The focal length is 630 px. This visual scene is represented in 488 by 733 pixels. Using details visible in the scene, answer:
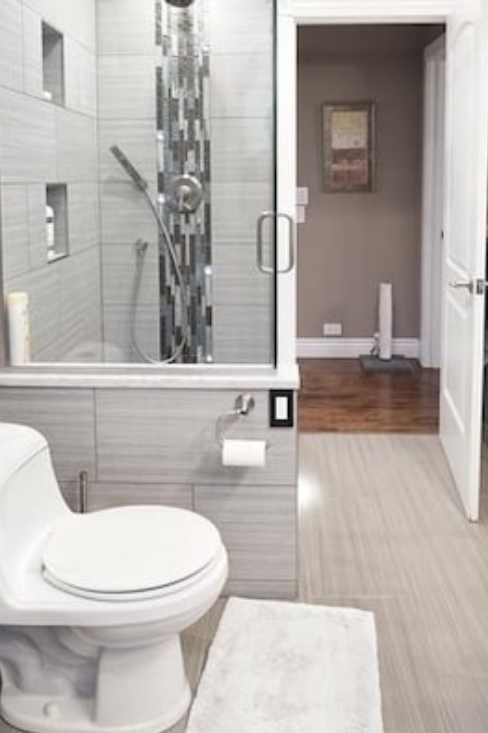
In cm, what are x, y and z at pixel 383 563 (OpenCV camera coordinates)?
(48, 61, 240)

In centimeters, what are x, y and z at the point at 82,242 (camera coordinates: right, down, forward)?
(-65, -53, 251)

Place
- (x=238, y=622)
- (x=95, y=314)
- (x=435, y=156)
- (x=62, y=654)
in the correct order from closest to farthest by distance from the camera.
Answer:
(x=62, y=654)
(x=238, y=622)
(x=95, y=314)
(x=435, y=156)

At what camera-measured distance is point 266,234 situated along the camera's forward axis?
2351 mm

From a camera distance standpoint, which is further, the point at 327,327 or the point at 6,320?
the point at 327,327

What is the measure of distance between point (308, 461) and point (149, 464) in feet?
4.02

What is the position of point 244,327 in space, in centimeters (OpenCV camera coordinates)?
(0, -18, 236)

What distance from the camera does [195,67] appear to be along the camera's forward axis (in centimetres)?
232

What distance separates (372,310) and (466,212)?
2160mm

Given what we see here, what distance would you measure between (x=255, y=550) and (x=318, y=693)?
426 millimetres

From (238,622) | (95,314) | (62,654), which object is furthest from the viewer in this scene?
(95,314)

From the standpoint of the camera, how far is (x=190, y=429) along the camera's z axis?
2050 mm

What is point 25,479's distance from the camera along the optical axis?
1.75 m

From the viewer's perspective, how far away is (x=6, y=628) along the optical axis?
177 cm

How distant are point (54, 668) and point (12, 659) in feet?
0.35

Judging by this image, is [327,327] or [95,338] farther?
[327,327]

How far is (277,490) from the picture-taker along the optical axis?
209cm

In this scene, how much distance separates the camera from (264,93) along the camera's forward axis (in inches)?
86.2

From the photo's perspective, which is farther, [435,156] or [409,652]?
[435,156]

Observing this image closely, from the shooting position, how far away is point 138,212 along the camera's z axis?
254cm

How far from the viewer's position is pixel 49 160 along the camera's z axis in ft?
7.22

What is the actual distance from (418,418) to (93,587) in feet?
8.11

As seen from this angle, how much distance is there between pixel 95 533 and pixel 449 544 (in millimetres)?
1360
